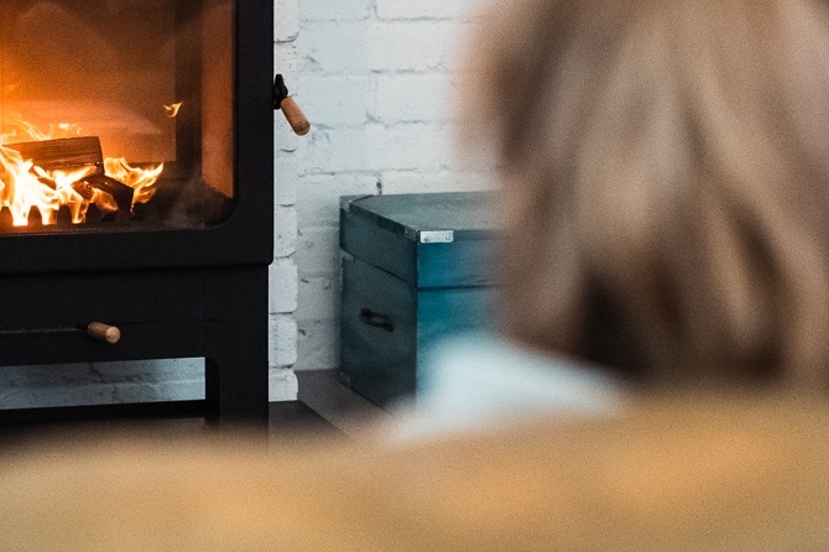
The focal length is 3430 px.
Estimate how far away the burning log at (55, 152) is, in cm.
502.6
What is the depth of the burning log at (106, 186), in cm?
507.5
